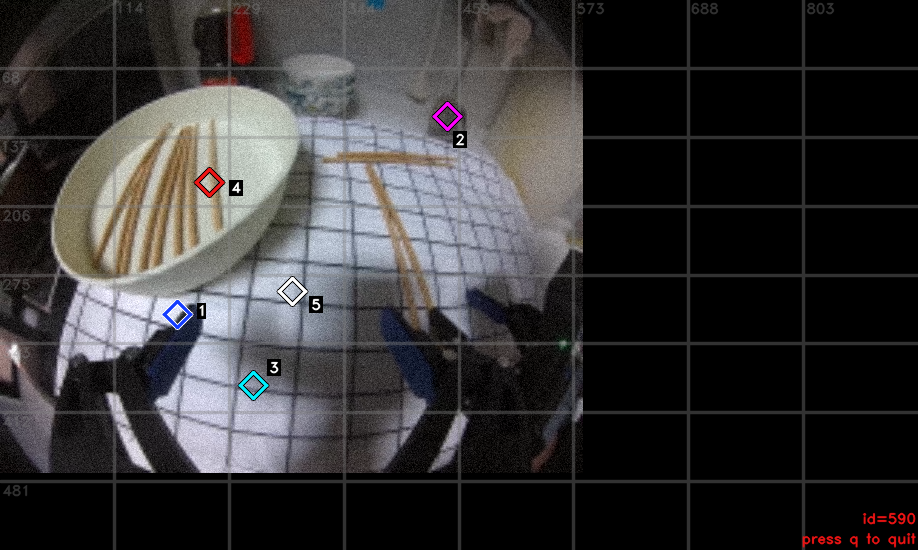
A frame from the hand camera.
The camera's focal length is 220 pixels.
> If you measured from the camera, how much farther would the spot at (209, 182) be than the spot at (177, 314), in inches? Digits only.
1.9
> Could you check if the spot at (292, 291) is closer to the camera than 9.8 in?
Yes
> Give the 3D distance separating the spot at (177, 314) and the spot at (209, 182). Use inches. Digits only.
5.5
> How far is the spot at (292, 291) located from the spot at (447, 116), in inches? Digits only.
15.9
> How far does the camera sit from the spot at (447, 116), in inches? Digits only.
11.2
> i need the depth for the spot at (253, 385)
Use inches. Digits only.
5.9
